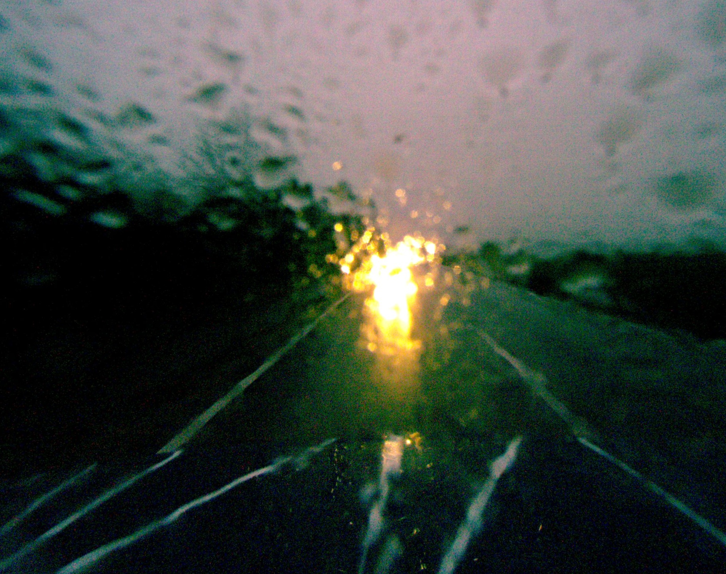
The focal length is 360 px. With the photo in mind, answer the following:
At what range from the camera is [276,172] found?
2864cm

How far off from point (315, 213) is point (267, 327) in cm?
2445

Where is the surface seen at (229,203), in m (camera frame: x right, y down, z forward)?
(-6.36, -4.00, 17.73)

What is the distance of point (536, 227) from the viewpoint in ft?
7.64

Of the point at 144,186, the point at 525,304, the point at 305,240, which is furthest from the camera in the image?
the point at 305,240

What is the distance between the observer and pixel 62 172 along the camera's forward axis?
30.8 feet

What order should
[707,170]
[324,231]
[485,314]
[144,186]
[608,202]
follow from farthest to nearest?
[324,231] > [144,186] > [485,314] > [608,202] > [707,170]

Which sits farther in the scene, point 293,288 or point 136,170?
point 293,288

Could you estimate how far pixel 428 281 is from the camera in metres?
18.6

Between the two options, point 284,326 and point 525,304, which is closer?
point 284,326

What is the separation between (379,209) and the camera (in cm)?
5923

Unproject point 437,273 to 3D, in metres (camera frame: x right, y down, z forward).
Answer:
(5.27, -0.97, 25.26)

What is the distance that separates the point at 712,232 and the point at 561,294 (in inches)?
467

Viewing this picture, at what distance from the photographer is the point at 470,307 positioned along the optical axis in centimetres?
1006

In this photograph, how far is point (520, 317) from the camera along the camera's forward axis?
8598 mm

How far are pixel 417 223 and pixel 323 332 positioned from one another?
5.56 m

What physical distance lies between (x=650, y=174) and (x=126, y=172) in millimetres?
12836

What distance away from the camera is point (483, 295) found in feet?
42.4

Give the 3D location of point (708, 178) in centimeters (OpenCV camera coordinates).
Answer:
(193, -60, 181)

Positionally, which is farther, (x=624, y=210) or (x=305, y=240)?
(x=305, y=240)

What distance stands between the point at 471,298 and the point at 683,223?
10320 millimetres

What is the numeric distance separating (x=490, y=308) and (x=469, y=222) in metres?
7.95

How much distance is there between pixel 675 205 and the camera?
6.79 feet
